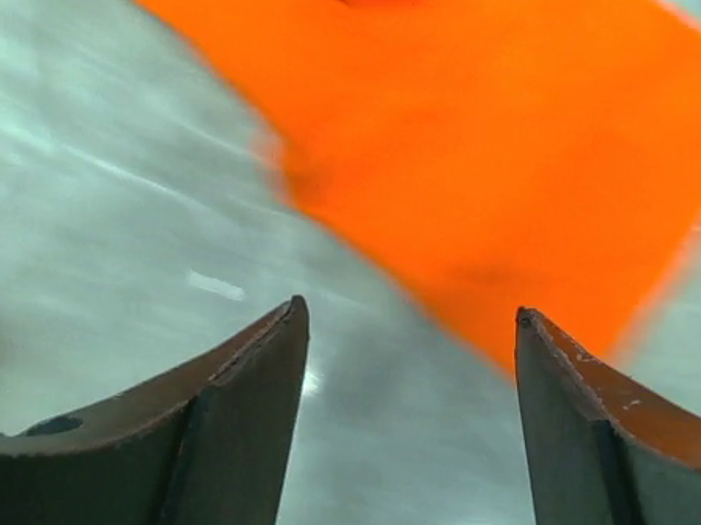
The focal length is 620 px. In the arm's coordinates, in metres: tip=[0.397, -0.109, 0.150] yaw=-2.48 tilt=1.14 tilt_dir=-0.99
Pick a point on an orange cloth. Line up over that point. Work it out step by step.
Orange cloth: at (502, 120)
Spot straight below the gripper: (370, 359)
Error right in the image ≈ 0.061 m
Error up in the image ≈ 0.120 m
Image right, in the arm's axes = (cos(yaw), sin(yaw)) = (cos(-2.48), sin(-2.48)) = (-0.789, -0.614)
Image up, in the arm's axes = (-sin(yaw), cos(yaw)) = (0.614, -0.789)
Move = error right · image right + error up · image up = 0.061 · (-0.789, -0.614) + 0.120 · (0.614, -0.789) = (0.026, -0.132) m
Target = tip + move = (0.397, -0.109) + (0.026, -0.132) = (0.423, -0.241) m
Length of the move = √(0.026² + (-0.132)²) = 0.135 m
Lined up already (within 0.02 m)? 0.135 ≥ 0.02, so no
